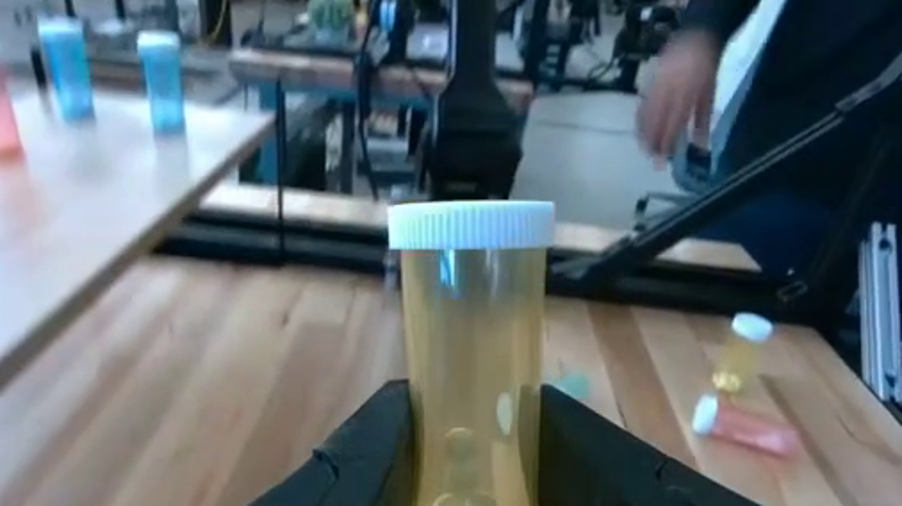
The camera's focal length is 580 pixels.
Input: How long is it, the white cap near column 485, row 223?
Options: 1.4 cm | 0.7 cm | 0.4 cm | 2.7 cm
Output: 2.7 cm
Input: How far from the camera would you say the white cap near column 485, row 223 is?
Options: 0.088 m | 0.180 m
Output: 0.088 m
